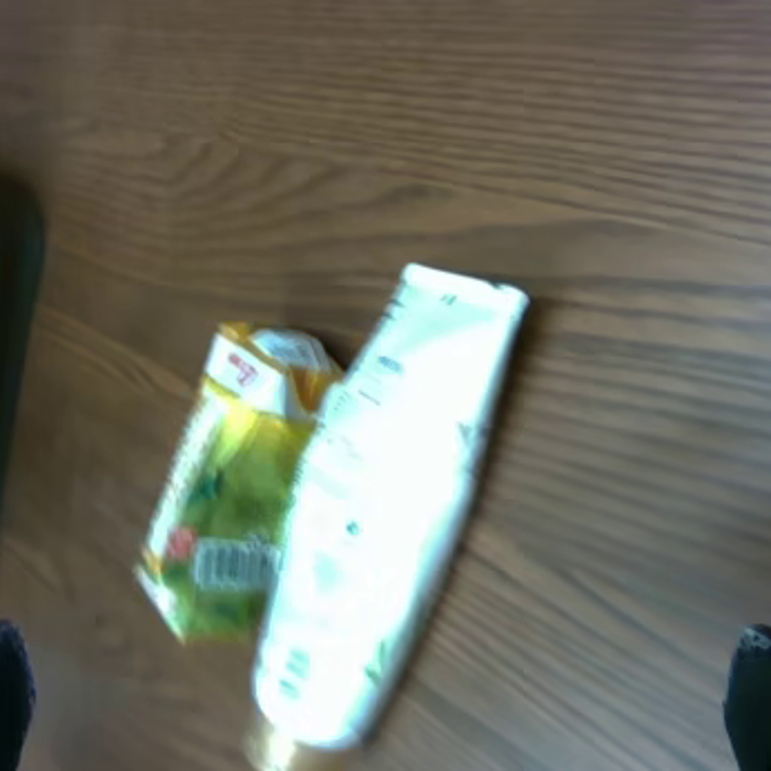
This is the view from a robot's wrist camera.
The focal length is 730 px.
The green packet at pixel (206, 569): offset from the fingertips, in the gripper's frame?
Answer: 7.2 cm left, 12.0 cm down, 17.4 cm forward.
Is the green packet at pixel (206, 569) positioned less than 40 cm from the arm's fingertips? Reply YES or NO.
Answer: YES.
